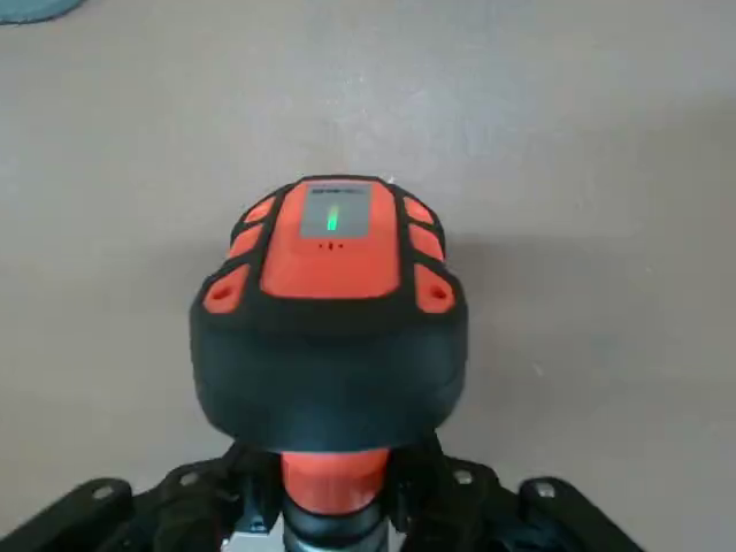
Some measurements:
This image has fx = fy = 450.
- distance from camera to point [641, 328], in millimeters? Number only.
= 193
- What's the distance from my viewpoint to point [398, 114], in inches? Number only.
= 7.0
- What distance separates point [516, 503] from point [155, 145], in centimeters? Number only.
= 18.2
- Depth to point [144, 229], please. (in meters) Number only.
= 0.189
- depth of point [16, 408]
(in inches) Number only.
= 8.1
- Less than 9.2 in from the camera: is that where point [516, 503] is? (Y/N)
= Y
